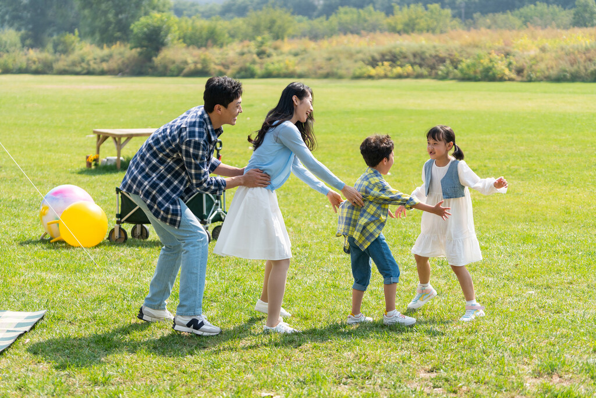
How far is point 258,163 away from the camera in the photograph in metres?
9.09

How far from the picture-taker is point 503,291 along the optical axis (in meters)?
11.0

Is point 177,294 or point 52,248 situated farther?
point 52,248

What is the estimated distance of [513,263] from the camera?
12805 millimetres

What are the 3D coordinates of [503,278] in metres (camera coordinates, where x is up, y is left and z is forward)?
(-0.75, -1.94, 11.87)

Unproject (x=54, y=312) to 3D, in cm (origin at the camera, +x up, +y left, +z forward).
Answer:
(-89, 190, 983)

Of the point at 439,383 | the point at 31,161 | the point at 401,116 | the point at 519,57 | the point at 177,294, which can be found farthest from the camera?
the point at 519,57

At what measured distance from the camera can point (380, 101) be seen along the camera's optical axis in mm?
57031

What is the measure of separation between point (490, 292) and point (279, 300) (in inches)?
106

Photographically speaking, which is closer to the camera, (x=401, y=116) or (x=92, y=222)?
(x=92, y=222)

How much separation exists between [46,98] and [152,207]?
5644cm

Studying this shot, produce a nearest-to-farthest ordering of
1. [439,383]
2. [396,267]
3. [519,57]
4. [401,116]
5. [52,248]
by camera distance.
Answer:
[439,383], [396,267], [52,248], [401,116], [519,57]

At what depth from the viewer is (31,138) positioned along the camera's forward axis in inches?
1419

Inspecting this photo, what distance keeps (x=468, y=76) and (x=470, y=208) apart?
67.7 metres

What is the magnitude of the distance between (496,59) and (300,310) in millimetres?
66917

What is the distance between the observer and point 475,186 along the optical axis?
31.3ft

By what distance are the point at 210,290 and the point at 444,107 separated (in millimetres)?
39546

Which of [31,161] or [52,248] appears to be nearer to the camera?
[52,248]

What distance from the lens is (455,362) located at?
309 inches

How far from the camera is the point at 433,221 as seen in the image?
33.1 ft

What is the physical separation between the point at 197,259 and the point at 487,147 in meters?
22.7

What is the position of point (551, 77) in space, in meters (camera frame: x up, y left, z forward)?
(6.63, -13.82, 68.62)

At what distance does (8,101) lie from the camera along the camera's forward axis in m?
59.5
